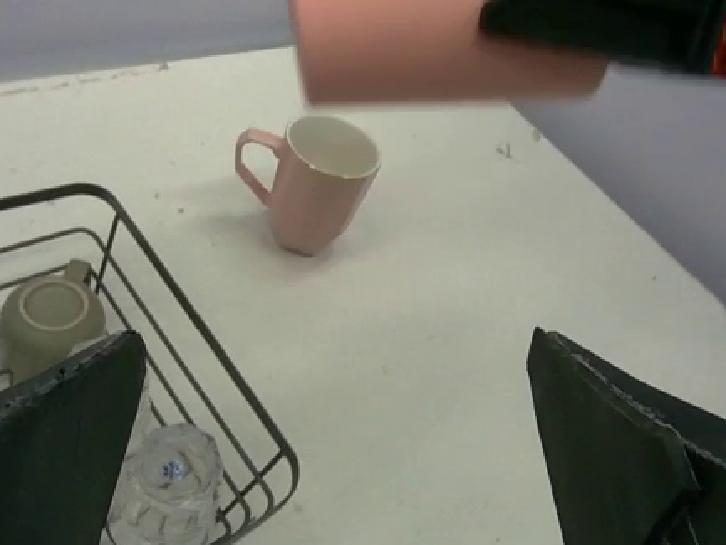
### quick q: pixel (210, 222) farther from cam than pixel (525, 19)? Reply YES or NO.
YES.

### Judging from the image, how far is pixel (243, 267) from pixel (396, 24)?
350 millimetres.

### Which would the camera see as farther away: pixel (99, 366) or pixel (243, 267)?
Pixel (243, 267).

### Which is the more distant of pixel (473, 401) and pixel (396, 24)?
Pixel (473, 401).

